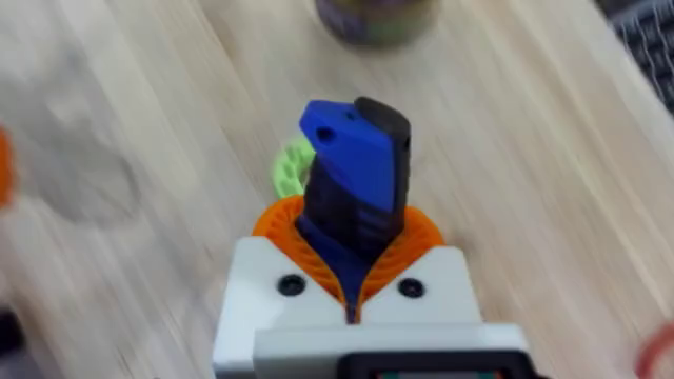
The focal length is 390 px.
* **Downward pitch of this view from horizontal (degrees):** 84
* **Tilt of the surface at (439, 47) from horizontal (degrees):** 0
